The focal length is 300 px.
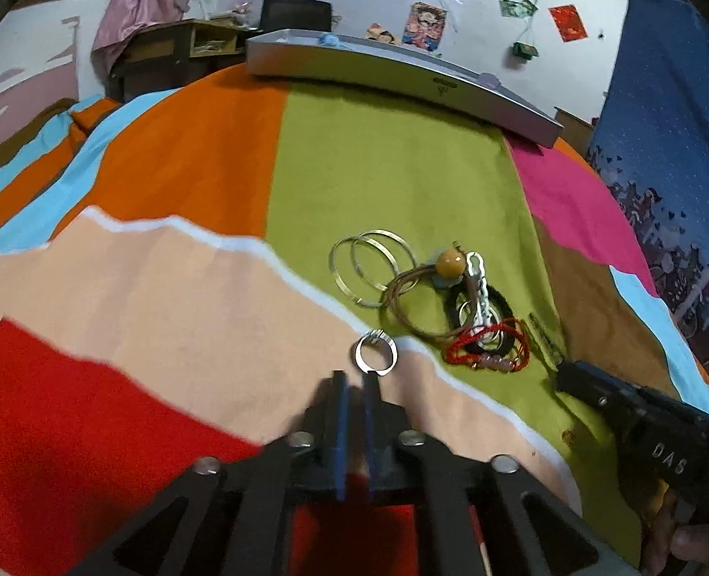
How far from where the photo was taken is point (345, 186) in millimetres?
184

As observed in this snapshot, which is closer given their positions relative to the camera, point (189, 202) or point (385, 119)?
point (189, 202)

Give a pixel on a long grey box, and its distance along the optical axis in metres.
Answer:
(407, 84), 0.221 metres

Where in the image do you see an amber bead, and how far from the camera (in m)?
(449, 261), 0.167 m

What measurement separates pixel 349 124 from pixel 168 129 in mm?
143

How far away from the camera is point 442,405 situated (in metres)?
0.115

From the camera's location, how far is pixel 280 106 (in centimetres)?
20.1

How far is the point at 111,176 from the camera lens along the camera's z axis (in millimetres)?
146

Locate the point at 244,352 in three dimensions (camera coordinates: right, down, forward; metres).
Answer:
(-0.042, 0.024, 0.108)

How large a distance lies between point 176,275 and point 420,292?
126 millimetres

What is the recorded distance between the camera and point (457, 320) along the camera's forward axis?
0.535 feet

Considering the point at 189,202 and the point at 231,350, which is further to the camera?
the point at 189,202

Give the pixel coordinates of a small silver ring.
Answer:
[375,358]

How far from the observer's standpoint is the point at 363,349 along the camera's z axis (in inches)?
5.16

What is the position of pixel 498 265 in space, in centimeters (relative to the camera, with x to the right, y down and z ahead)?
(10.3, -1.7, 19.8)

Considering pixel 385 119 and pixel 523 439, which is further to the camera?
pixel 385 119

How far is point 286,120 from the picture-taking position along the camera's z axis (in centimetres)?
19.4

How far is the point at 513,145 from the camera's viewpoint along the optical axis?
26.1 centimetres

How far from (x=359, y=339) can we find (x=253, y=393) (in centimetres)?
5.4

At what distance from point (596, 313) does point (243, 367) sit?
0.255 metres

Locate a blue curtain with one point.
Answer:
[676,133]
